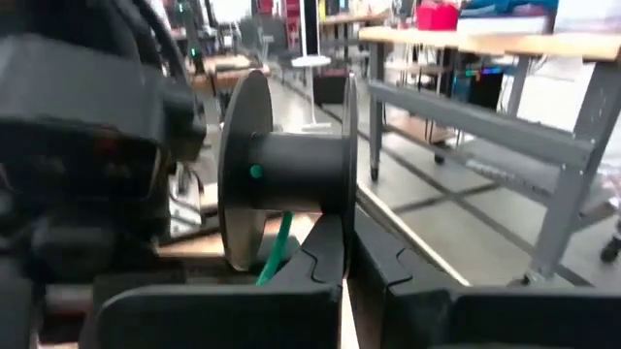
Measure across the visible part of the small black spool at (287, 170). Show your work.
True size ≈ 4.1 cm
Edge pixels: (218, 169), (355, 172)
Size in the image = √((355 − 218)² + (172 − 169)²) = 137 px
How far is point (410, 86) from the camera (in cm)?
169.1
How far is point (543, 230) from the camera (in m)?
1.142
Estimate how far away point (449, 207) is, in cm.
192.0
